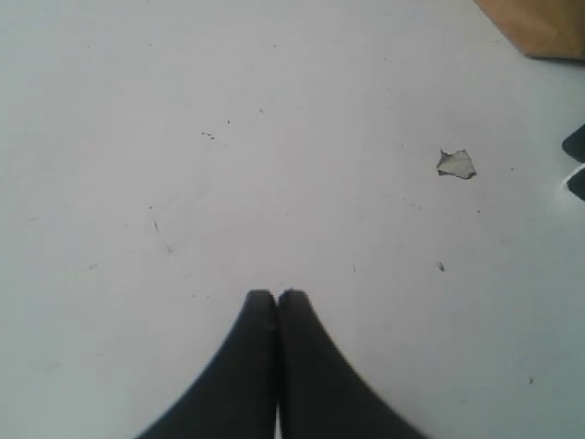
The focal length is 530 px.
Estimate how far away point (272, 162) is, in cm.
29.9
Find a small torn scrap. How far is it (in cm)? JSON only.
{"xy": [456, 164], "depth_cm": 29.8}
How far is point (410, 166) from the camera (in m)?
0.296
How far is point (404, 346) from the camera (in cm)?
22.8
